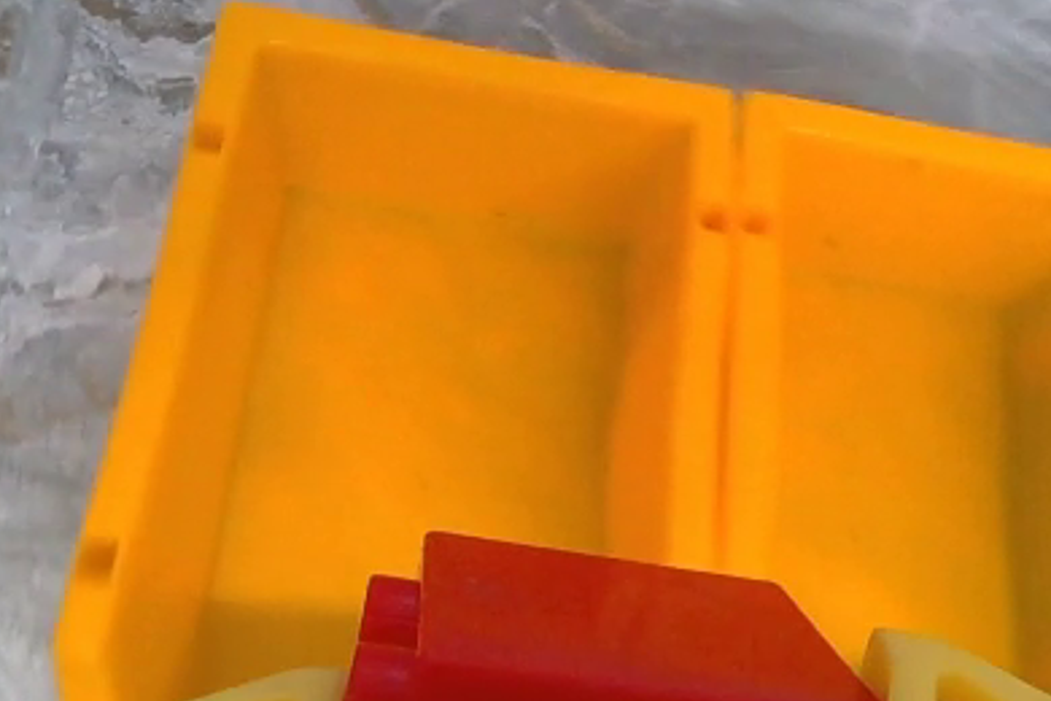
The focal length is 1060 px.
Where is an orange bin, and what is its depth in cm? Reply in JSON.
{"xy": [437, 306], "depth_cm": 29.9}
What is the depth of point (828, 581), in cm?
29.2
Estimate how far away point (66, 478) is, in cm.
27.1
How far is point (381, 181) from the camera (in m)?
0.289
